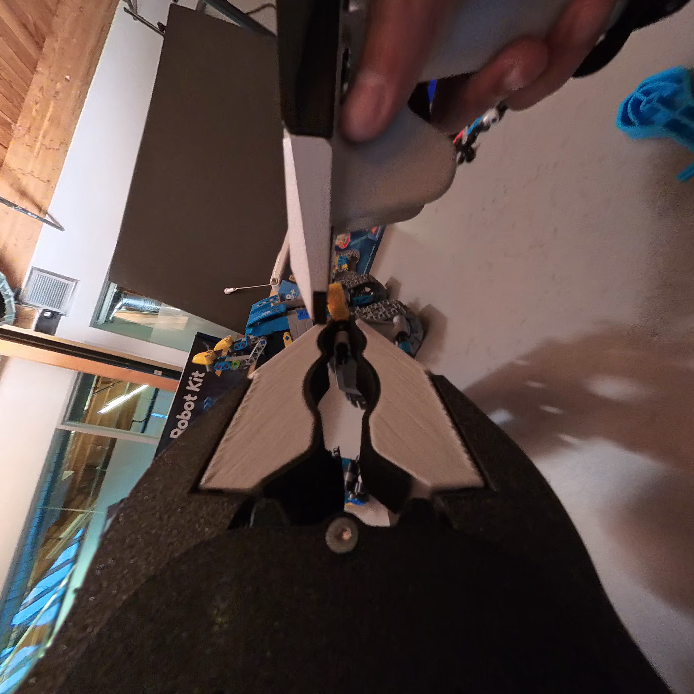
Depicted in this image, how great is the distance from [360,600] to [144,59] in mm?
4930

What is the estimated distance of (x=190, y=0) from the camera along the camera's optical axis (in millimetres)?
3201

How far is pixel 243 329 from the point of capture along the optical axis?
1.621 feet

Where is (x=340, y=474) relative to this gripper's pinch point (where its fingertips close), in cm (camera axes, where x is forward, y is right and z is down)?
(11.9, -0.6, 13.4)

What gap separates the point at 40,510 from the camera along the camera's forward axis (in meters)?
3.20

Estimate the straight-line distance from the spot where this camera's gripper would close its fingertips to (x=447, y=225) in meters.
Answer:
0.21

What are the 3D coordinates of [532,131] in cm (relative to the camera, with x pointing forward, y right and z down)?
(22.1, 14.1, -16.4)

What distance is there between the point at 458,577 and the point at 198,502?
50 millimetres

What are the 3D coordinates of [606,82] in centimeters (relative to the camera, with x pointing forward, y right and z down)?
(17.5, 15.5, -15.8)

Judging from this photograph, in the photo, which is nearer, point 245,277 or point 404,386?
point 404,386

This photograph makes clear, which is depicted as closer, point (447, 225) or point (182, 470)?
point (182, 470)

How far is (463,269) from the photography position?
250 millimetres

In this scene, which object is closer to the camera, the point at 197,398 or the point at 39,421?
the point at 197,398

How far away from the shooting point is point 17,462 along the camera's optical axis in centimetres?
290.7

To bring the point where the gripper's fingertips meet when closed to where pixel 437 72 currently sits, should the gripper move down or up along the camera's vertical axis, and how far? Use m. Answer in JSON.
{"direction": "up", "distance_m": 0.079}

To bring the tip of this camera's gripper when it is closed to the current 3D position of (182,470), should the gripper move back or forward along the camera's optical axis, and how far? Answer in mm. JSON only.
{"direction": "back", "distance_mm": 86}

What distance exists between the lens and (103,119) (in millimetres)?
3091

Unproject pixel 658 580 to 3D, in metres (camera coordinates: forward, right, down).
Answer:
(0.099, 0.106, 0.079)

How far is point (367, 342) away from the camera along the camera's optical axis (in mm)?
113

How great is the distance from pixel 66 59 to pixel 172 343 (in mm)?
3040

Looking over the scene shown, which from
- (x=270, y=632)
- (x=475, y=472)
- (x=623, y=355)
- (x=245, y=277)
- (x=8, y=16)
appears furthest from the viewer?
(x=8, y=16)

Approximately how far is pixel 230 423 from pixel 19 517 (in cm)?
470.0

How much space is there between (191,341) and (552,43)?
14.007ft

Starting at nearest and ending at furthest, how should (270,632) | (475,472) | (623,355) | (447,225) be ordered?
(270,632) < (475,472) < (623,355) < (447,225)

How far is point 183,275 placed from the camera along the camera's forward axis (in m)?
0.49

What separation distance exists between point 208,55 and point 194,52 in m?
0.02

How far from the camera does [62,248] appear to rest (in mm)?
3062
